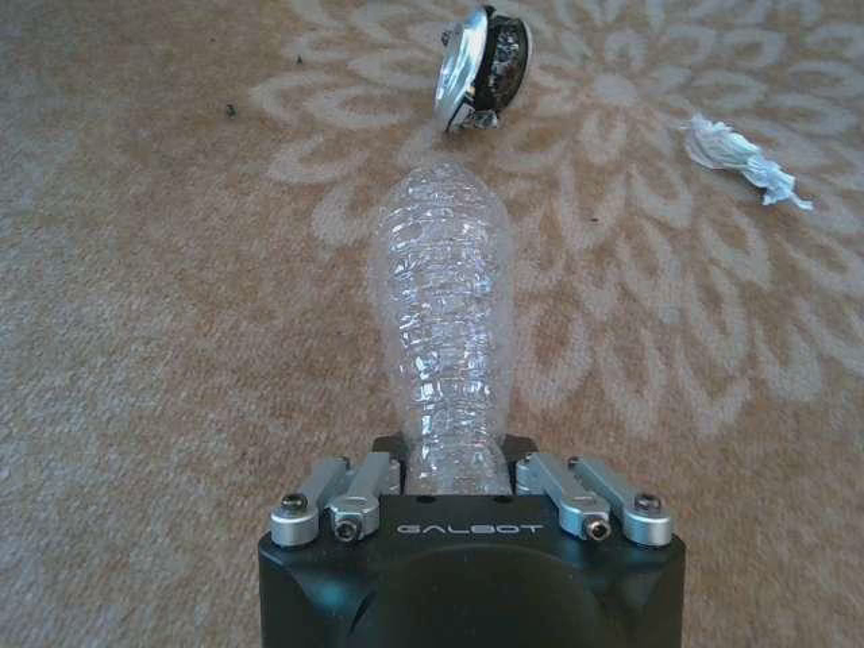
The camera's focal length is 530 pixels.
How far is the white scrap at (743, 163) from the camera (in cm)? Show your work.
Real size ≈ 9.0 cm
Opposite edges: (686, 128), (811, 205)
Size in the image = √((811 - 686)² + (205 - 128)²) = 147 px
Depth = focal length · real size / size in the image = 530 · 9.0 / 147 = 32.4 cm
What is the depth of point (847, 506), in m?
0.245
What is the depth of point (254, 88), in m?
0.320
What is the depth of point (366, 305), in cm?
26.5
